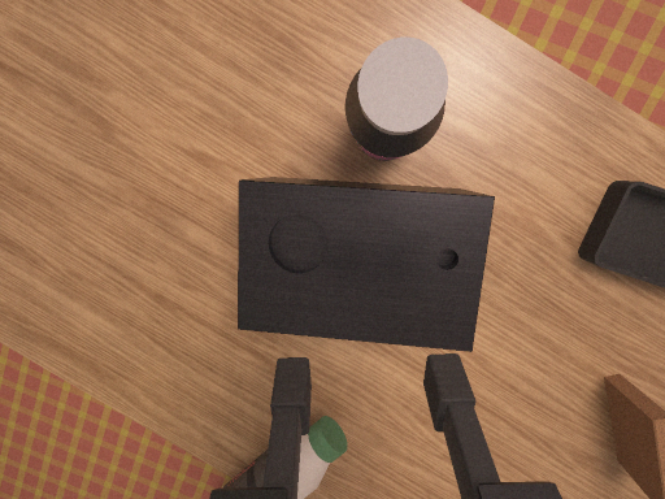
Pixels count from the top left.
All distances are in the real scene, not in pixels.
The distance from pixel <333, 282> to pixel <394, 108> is 10.8 centimetres.
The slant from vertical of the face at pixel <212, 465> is 85°.
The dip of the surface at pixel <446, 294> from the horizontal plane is 0°.
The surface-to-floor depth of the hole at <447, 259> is 1.0 centimetres.
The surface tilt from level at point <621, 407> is 90°.
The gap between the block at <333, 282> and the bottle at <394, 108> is 1.6 centimetres.
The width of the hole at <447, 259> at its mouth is 1.2 centimetres.
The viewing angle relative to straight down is 13°.
